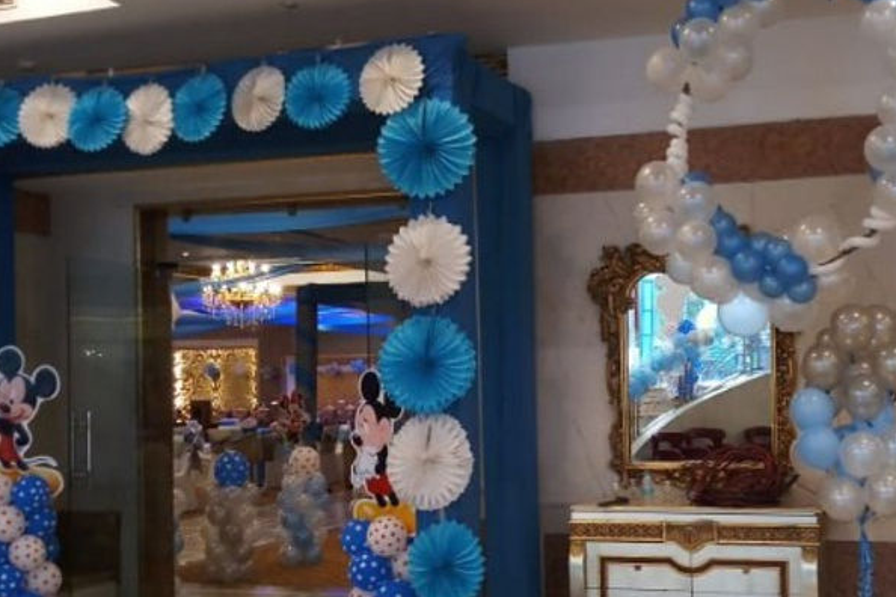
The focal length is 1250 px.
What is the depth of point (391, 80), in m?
5.191
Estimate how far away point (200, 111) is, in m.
5.551
